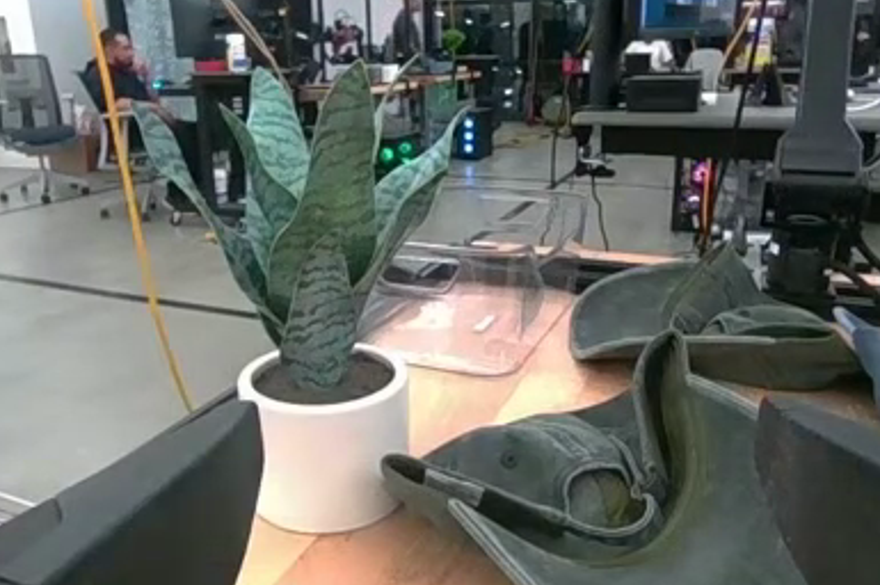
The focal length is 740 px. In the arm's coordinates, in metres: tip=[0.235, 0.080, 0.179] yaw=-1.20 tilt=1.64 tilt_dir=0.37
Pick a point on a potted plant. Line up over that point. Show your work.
Potted plant: pixel (330, 220)
Spot straight below the gripper: below the image
Offset right in the image ≈ -0.059 m
Offset up in the image ≈ 0.246 m
Image right, in the arm's axes = (cos(yaw), sin(yaw)) = (cos(-1.20), sin(-1.20)) = (0.362, -0.932)
Image up, in the arm's axes = (-sin(yaw), cos(yaw)) = (0.932, 0.362)
Move = offset right × image right + offset up × image up = -0.059 × (0.362, -0.932) + 0.246 × (0.932, 0.362) = (0.208, 0.144) m
New position = tip + move = (0.235, 0.080) + (0.208, 0.144) = (0.443, 0.224) m
Distance to move = √(0.208² + 0.144²) = 0.253 m
Lined up to begin with (within 0.02 m)? 0.253 ≥ 0.02, so no
